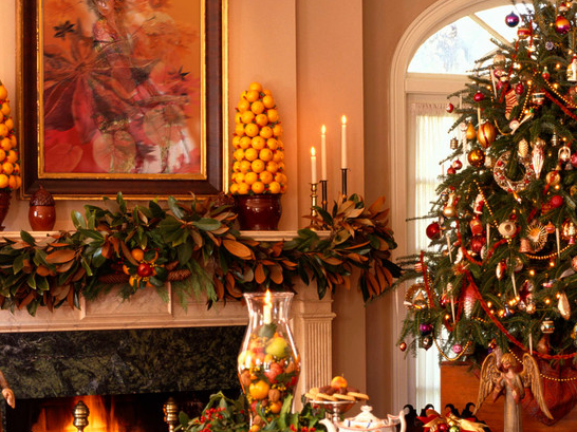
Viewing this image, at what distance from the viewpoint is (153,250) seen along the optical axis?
5.35 metres

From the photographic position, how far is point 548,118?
5431mm

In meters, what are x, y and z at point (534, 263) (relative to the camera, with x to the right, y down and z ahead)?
(1.21, 0.23, 5.51)

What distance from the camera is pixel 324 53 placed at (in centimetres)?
614

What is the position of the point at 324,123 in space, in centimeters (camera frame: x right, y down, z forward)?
(20, -50, 610)

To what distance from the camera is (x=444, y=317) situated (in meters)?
5.65

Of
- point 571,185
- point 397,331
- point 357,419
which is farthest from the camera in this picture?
point 397,331

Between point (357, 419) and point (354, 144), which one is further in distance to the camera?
point (354, 144)

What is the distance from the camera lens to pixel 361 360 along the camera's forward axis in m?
6.20

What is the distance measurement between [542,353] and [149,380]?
6.47 feet

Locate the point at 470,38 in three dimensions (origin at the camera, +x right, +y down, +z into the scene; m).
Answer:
(1.12, -1.09, 6.91)

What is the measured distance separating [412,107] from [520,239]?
1513mm

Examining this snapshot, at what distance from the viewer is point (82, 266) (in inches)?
210

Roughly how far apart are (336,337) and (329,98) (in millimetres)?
1308

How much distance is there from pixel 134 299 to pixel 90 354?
1.15 ft

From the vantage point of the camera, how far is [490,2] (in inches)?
270

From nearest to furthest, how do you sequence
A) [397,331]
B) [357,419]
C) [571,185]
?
[357,419] → [571,185] → [397,331]

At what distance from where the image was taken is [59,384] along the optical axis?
554cm

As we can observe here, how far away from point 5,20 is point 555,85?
272 cm

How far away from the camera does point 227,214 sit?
548cm

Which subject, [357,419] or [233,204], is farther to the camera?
[233,204]

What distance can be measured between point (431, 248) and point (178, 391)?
189 cm

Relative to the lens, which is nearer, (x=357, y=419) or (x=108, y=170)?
(x=357, y=419)
